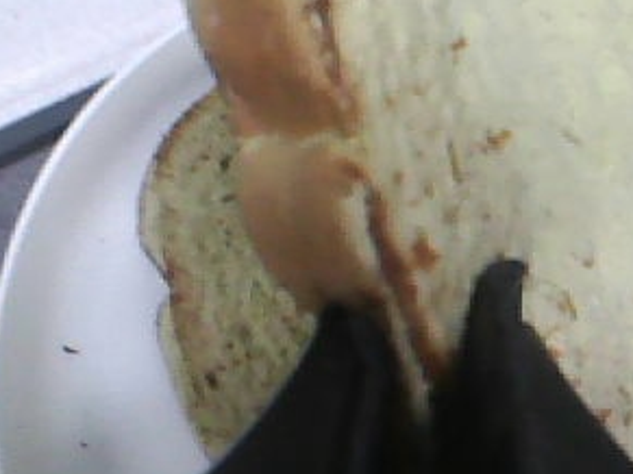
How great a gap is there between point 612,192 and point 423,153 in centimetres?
4.3

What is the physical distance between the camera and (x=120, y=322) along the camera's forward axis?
227 mm

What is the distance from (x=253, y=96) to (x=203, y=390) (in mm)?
87

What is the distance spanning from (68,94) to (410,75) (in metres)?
0.137

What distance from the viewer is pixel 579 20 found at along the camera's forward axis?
14.2 cm

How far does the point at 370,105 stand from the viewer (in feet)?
0.370

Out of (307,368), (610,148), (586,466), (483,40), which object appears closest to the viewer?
(586,466)

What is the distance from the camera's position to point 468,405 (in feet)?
0.356

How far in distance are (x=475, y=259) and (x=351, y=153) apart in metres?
0.022

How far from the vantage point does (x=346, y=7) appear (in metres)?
0.111

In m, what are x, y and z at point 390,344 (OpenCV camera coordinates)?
(0.008, 0.011, 0.113)

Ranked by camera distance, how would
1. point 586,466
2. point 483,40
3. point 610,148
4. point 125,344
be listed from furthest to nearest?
point 125,344 → point 610,148 → point 483,40 → point 586,466

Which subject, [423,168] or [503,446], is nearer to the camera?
[503,446]

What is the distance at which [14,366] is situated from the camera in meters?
0.210

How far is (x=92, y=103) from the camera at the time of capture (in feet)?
0.718

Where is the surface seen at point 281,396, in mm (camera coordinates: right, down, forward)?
(-3, 15, 101)

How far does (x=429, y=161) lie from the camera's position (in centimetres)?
11.9

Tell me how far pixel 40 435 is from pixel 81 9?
0.308ft

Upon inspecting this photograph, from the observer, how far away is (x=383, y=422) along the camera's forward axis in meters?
0.107

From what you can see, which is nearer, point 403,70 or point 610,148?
point 403,70

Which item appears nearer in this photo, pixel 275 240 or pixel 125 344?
pixel 275 240

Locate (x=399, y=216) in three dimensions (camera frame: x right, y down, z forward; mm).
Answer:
(9, -2, 114)
